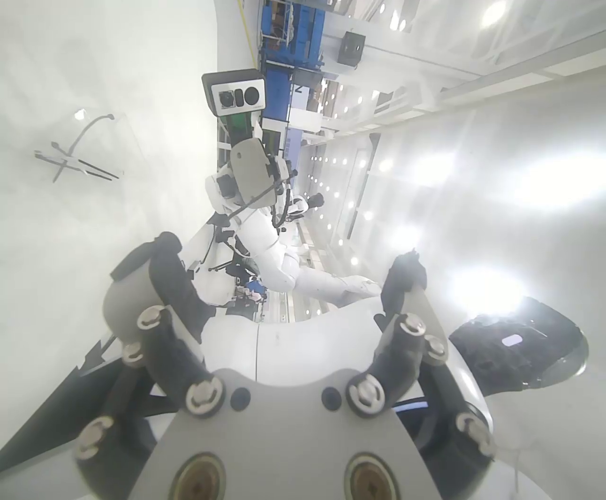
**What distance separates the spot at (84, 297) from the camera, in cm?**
26.4 centimeters

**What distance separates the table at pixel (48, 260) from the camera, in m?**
0.216 meters

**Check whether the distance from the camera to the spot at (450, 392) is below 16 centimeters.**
yes

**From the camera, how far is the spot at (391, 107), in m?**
5.096 meters

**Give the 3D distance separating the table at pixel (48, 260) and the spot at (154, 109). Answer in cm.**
29.3 centimeters

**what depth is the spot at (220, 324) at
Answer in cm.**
45.4 centimeters

